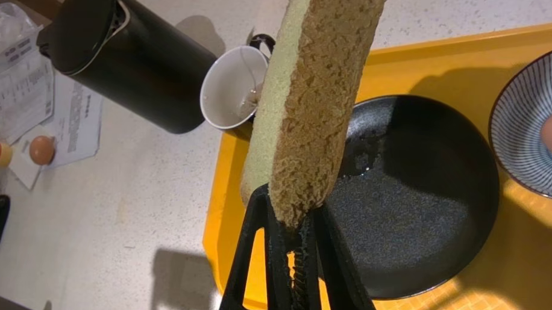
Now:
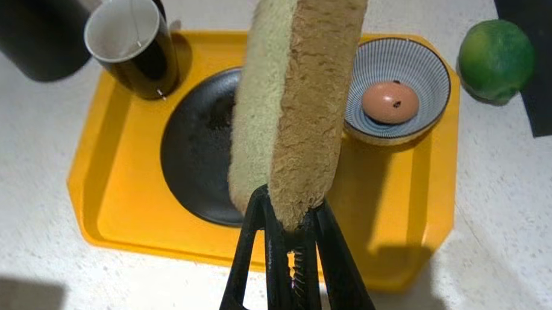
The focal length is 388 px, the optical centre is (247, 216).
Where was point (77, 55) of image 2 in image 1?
hidden
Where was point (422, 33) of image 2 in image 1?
out of view
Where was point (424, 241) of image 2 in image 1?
out of view
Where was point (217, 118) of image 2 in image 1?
[346, 164]
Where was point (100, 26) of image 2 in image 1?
[214, 87]
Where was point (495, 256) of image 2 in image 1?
out of view
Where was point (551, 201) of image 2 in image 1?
out of view
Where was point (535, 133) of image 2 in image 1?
out of view
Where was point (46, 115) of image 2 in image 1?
[183, 168]
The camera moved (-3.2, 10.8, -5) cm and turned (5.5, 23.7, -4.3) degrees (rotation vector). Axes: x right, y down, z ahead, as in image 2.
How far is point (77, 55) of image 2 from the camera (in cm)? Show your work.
Same point in image 1: hidden, so can't triangulate
Depth by eye: about 53.9 cm
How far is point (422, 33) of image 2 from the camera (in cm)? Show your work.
Same point in image 1: out of view, so can't triangulate
Depth by eye: about 47.4 cm
